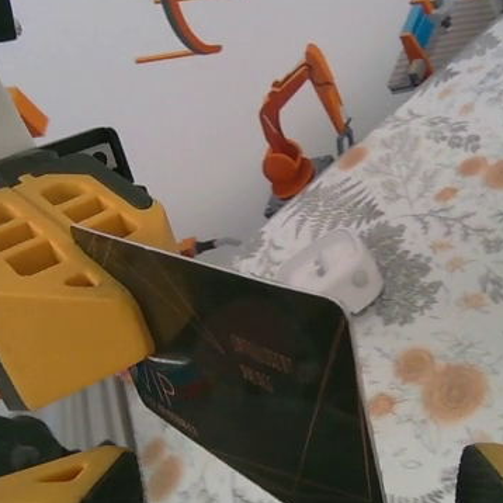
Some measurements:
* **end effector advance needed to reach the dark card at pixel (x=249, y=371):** 1.0 centimetres
